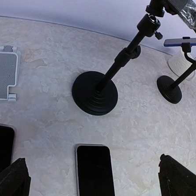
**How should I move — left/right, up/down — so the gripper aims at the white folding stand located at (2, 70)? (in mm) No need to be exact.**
left by 176 millimetres and up by 3 millimetres

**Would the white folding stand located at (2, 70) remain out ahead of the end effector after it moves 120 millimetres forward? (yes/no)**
yes

